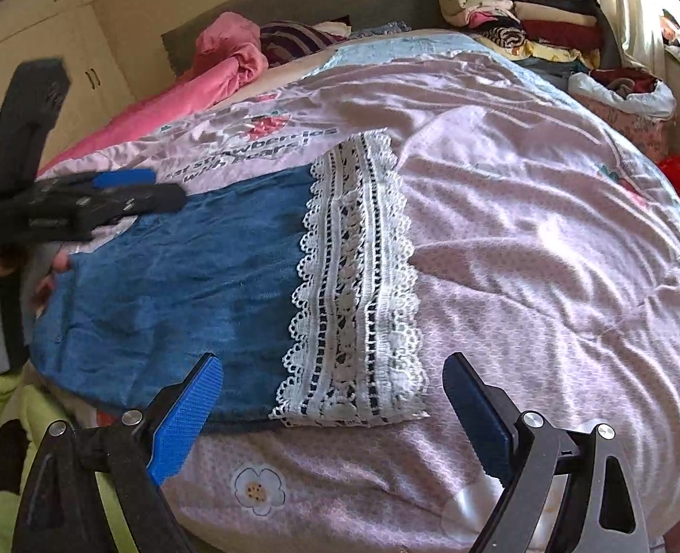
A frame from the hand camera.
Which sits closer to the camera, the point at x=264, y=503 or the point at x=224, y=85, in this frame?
The point at x=264, y=503
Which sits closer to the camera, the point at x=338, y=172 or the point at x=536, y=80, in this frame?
The point at x=338, y=172
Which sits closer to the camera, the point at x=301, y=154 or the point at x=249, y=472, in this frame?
The point at x=249, y=472
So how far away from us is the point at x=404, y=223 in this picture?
16.5 cm
